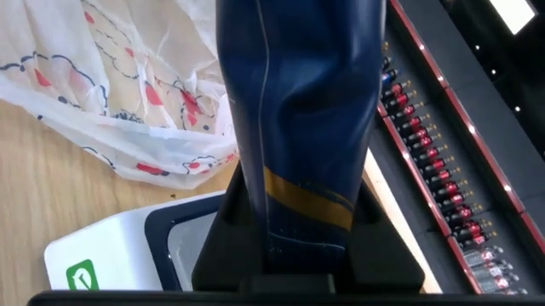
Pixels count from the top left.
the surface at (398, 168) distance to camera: 189 cm
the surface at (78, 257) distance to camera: 14 cm
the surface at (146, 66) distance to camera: 32 cm
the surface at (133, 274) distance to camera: 13 cm
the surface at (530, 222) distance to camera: 155 cm
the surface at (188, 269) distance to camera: 16 cm
